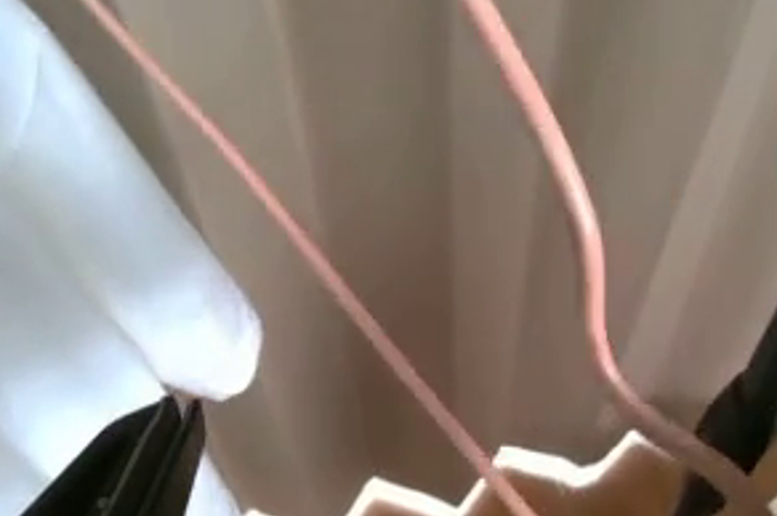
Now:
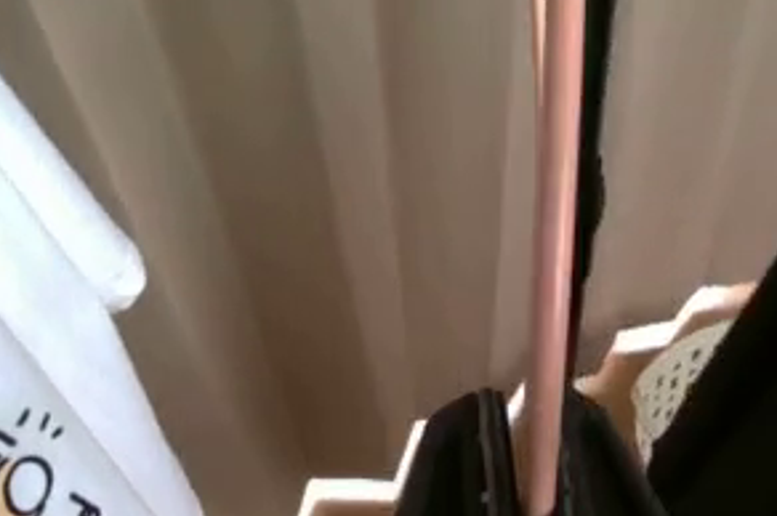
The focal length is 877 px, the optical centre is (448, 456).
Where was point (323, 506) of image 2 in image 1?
[379, 507]
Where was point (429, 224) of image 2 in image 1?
[568, 263]
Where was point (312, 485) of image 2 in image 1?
[371, 485]
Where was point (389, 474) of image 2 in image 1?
[459, 496]
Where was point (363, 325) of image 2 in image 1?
[465, 351]
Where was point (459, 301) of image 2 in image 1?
[580, 345]
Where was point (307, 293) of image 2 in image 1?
[409, 310]
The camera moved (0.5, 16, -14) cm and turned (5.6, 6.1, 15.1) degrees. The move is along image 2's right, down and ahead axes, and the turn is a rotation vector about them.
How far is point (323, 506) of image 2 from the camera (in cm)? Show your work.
Same point in image 1: (379, 507)
Lens distortion: small
With the camera's turn undone = (379, 507) rotated by (-5.6, -6.1, -15.1) degrees = (311, 623)
Parallax in y = 623 - 506 = 117 px
Pixels from centre = 623 - 456 = 167 px
Depth = (focal length · move down - pixels from centre · move ahead) / parallax = (877 · 16 - 167 · (-14)) / 117 = (14032 - (-2338)) / 117 = 16370 / 117 = 139.9 cm
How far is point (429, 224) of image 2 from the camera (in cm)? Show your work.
Same point in image 1: (568, 263)
Lens distortion: small
With the camera's turn undone = (568, 263) rotated by (-5.6, -6.1, -15.1) degrees = (432, 339)
Parallax in y = 339 - 224 = 115 px
Pixels from centre = 339 - 456 = -117 px
Depth = (focal length · move down - pixels from centre · move ahead) / parallax = (877 · 16 - (-117) · (-14)) / 115 = (14032 - 1638) / 115 = 12394 / 115 = 107.8 cm
